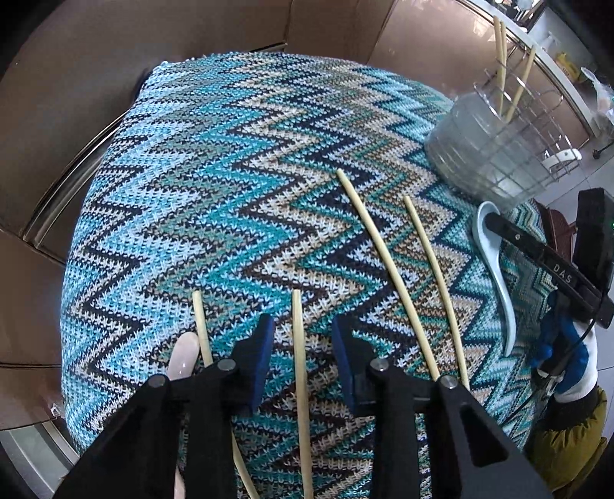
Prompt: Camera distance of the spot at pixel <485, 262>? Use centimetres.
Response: 17.8 centimetres

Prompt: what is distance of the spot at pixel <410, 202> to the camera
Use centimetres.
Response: 17.3 centimetres

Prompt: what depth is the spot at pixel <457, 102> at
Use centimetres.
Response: 14.6 centimetres

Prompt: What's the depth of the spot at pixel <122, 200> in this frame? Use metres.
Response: 0.134 metres

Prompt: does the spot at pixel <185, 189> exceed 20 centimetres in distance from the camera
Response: no

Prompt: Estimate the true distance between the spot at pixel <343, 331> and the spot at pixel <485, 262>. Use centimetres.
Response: 17.6 centimetres

